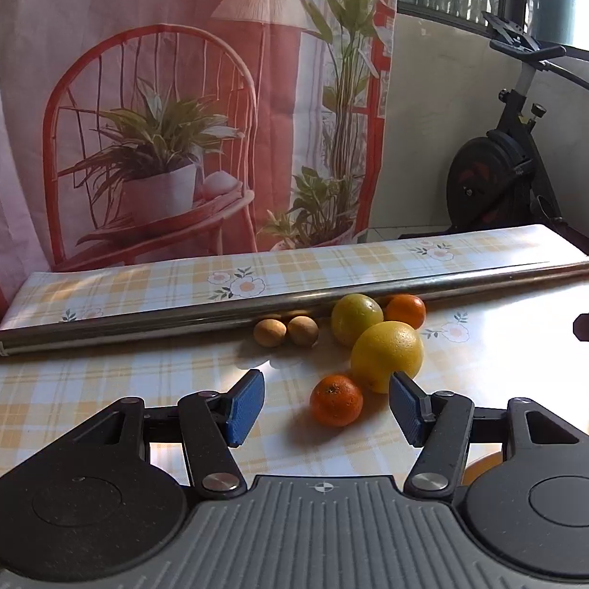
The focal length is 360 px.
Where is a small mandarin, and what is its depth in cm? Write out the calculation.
Location: (335, 400)
Edges: (317, 383), (355, 421)
Size in the image = sqrt((355 - 317)**2 + (421 - 383)**2) = 54 px
True size ~ 3.9 cm
Distance = focal length * true size / size in the image = 360 * 3.9 / 54 = 26.0 cm
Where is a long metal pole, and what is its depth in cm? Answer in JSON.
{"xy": [284, 302], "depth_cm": 32.7}
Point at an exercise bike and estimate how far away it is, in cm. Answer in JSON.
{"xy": [521, 162], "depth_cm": 102.8}
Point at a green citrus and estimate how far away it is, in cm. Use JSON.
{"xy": [356, 319], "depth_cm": 30.1}
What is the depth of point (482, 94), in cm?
130.4
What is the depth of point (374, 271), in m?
0.433
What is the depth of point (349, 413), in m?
0.240
